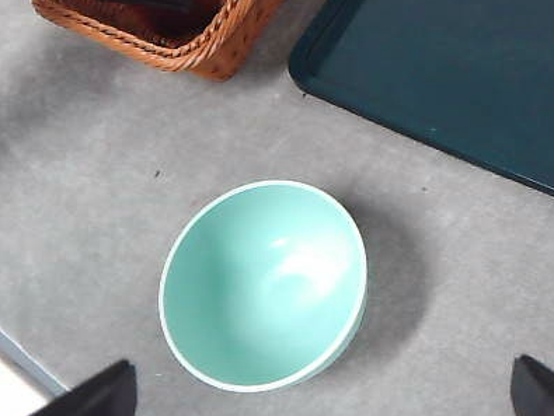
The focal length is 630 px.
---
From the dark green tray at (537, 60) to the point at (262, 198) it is 19 centimeters.
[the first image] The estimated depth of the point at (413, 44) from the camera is 43 centimeters.
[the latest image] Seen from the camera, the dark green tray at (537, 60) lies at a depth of 39 centimeters.
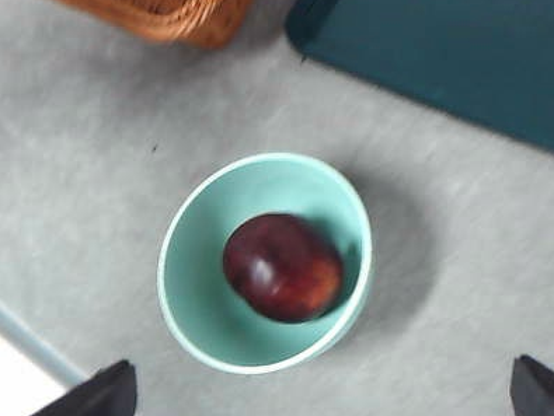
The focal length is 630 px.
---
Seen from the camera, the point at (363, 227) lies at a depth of 32 centimeters.
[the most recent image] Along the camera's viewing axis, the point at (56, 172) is 48 centimeters out.
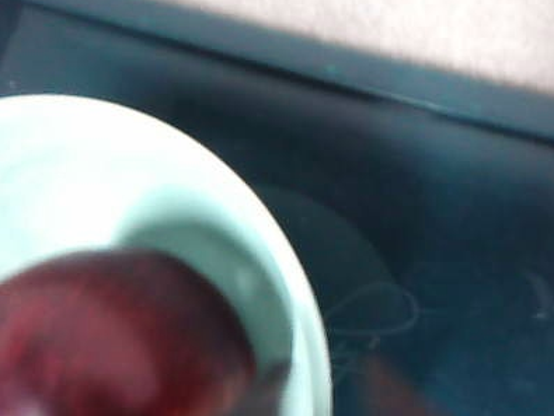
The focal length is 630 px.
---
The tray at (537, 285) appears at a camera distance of 15 centimeters.
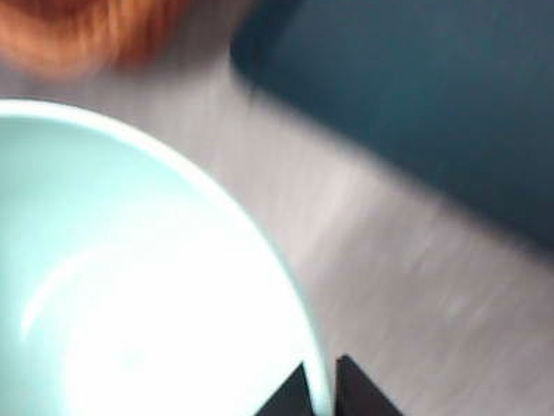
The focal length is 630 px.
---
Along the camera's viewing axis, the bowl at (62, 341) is 17 centimeters out.
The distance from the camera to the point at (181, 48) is 34 centimeters.
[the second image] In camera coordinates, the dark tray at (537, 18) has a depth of 37 centimeters.
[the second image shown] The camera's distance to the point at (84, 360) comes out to 42 centimeters.
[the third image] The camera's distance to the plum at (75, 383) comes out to 11 centimeters.
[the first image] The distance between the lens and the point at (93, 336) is 43 centimeters.
